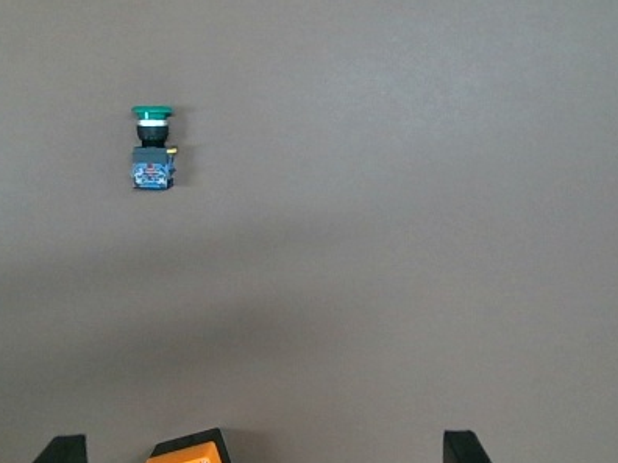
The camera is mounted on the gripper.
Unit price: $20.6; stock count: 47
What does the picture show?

A small green-topped push-button switch with a blue base lies on a plain grey surface, with an orange and black object and dark gripper tips at the bottom edge.

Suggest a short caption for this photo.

Push-button switch on a grey surface

Is the green button near (152, 148) less than 100 centimeters from the camera?

yes

At what distance from the camera does the point at (336, 251) appear (centimeters)? Leave out the unit.

60.5

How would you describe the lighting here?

Soft and fairly dim, with faint shadows

How far off is the point at (31, 226) from whoever took this picture (centimeters)? Leave out the unit.

60.9

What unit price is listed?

$20.6

